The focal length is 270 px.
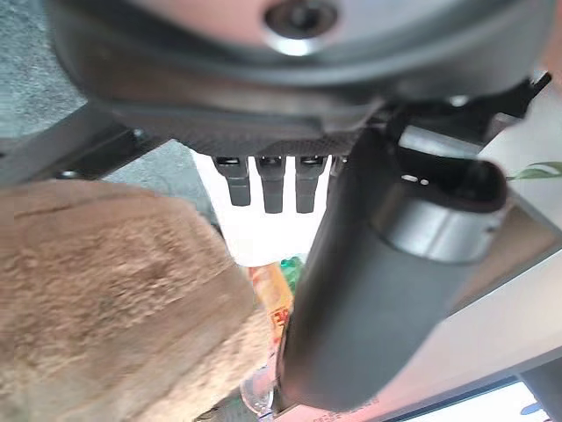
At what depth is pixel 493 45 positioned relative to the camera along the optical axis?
0.042m

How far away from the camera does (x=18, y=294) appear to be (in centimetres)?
10.7

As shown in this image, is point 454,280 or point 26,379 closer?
point 454,280

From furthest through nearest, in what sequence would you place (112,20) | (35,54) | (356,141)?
1. (35,54)
2. (356,141)
3. (112,20)

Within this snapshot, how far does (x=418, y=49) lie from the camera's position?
0.043m

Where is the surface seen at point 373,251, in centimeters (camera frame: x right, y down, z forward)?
(1.8, 0.6, 6.0)

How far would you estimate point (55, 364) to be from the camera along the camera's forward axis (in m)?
0.106

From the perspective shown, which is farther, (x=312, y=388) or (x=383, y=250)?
(x=312, y=388)

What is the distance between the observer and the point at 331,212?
0.230 ft

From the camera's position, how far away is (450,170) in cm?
5.4

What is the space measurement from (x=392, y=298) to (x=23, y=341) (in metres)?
0.140

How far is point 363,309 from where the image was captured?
0.223 feet

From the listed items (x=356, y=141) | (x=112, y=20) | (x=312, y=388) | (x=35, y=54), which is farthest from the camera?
(x=35, y=54)

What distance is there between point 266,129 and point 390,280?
0.046 m

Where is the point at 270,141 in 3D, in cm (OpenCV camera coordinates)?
(-0.7, -2.4, 7.7)

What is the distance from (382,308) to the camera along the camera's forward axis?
0.219ft

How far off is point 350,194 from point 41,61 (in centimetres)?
68.2

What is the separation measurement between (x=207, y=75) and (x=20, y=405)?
0.143m

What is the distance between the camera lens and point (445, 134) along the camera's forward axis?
52 millimetres

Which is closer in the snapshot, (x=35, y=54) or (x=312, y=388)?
(x=312, y=388)

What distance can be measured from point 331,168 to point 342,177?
74 mm

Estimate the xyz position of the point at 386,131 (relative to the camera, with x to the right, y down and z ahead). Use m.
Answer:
(0.019, -0.019, 0.056)

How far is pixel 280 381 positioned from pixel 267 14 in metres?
0.116
